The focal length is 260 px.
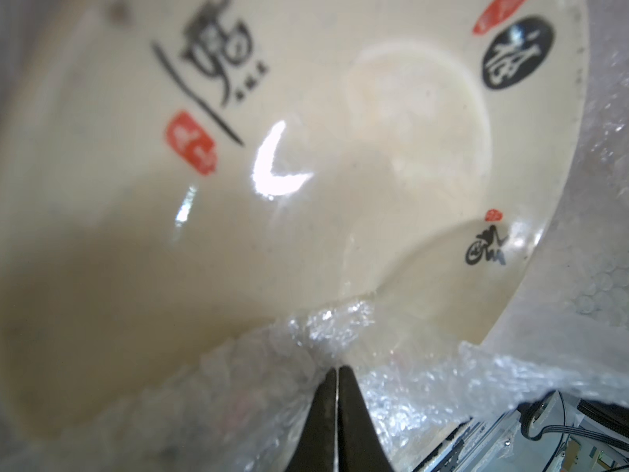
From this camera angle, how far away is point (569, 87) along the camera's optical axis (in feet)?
0.285

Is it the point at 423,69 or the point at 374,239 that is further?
the point at 374,239

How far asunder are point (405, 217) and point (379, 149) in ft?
0.092

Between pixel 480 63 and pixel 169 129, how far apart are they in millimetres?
92

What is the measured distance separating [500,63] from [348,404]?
0.108 metres

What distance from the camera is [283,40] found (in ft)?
0.196

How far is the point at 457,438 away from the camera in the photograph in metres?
0.195

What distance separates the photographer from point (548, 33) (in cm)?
7.5

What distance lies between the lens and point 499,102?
0.290 feet

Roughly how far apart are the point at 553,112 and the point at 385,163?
0.069 m

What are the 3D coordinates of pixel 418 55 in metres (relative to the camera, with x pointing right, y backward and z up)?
(0.031, -0.075, 0.050)

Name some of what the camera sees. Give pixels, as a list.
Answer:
- bubble wrap (613, 266)

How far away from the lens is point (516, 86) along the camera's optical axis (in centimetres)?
8.5

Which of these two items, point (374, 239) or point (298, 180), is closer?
point (298, 180)

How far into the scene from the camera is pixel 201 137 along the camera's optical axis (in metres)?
0.062

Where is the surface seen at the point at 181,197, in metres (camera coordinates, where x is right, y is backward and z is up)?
(-0.032, -0.067, 0.009)

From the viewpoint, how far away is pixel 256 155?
70 mm

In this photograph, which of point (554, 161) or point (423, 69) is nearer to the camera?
point (423, 69)
